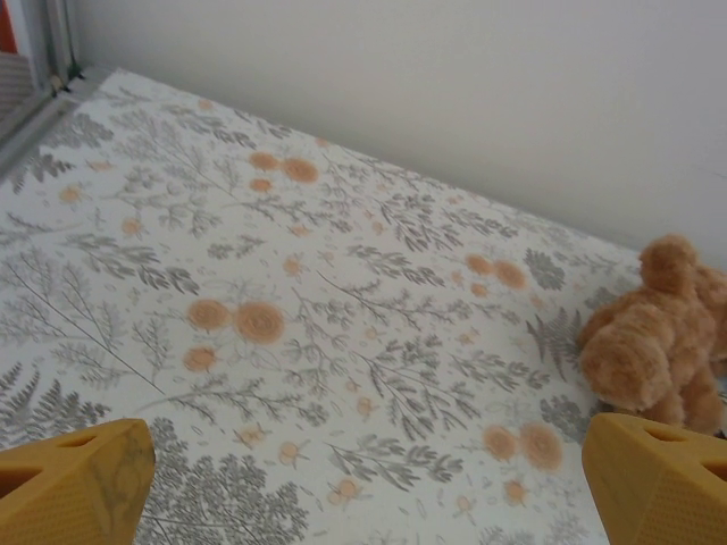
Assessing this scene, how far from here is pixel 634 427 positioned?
0.081m

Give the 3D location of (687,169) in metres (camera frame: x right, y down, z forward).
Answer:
(0.429, -0.134, 0.577)

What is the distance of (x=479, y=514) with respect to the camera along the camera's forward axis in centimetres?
32.8

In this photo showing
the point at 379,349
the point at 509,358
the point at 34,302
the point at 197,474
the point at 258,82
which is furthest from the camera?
the point at 258,82

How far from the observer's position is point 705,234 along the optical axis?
25.63 inches

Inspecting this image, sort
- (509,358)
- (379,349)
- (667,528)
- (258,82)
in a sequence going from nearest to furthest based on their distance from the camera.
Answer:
(667,528) → (379,349) → (509,358) → (258,82)

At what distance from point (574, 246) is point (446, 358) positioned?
0.977 ft

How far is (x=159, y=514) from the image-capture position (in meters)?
0.263

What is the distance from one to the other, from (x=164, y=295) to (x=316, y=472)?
0.177 metres

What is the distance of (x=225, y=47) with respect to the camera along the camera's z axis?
518mm

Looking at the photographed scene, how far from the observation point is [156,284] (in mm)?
354

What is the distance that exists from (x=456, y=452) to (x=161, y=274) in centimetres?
27.5

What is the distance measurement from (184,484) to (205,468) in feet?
0.048

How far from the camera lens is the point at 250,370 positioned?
1.105 feet

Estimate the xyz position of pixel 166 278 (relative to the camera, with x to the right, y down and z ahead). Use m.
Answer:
(-0.155, 0.005, 0.359)

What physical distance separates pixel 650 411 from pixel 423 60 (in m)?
0.422

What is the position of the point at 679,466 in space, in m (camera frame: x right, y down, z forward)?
(0.049, 0.029, 0.067)

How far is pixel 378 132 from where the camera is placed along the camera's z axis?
0.581 m

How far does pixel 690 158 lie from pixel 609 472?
63.5cm

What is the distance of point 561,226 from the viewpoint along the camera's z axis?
0.611 meters

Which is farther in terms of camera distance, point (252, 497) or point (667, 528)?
point (252, 497)

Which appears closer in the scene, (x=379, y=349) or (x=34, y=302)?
(x=34, y=302)

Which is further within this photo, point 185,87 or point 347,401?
point 185,87
